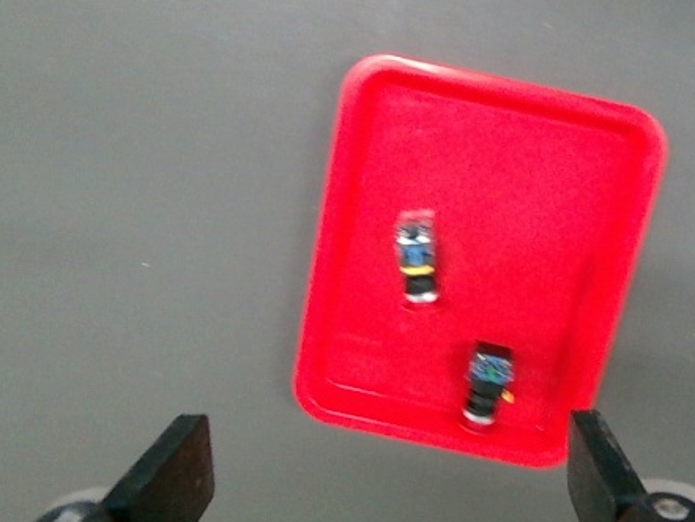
The gripper's remaining advance to be level with the red tray located at <552, 182> is 14.7 inches.
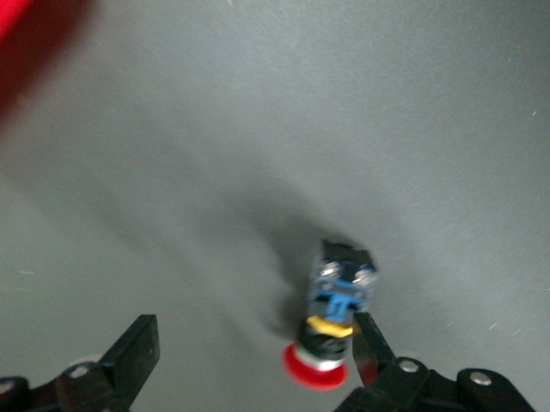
The gripper's remaining advance to be level with the red-capped button located at <331, 330> is 0.7 inches.
